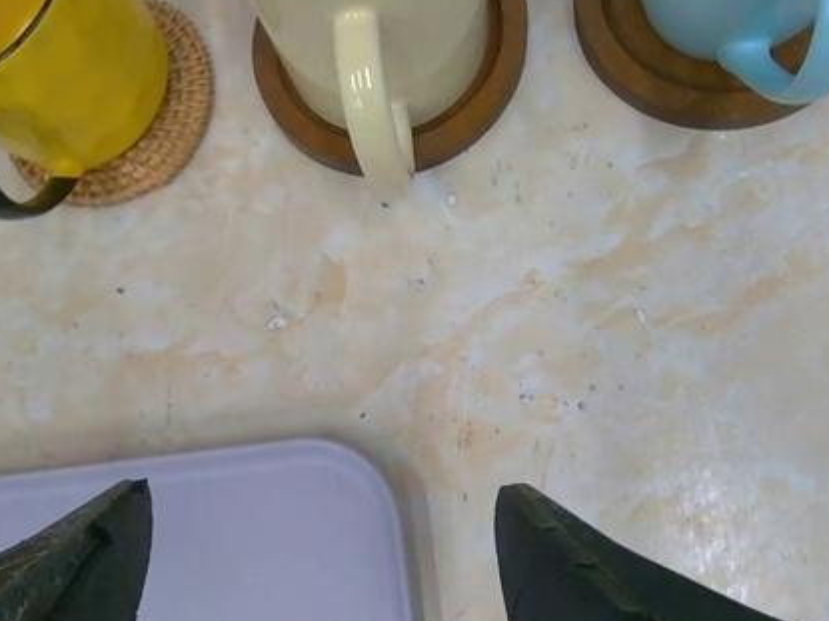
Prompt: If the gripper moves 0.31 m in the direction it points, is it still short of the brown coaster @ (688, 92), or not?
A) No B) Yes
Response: A

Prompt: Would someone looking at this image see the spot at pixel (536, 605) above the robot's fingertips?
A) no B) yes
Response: A

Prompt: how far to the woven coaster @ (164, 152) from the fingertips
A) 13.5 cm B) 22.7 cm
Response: B

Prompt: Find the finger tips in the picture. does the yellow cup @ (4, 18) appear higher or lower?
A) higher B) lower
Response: A

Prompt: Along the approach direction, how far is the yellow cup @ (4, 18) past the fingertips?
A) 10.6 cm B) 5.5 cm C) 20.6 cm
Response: C

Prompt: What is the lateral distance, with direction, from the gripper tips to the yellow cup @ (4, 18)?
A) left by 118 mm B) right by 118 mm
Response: A

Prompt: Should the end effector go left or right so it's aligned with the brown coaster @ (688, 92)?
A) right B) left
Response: A

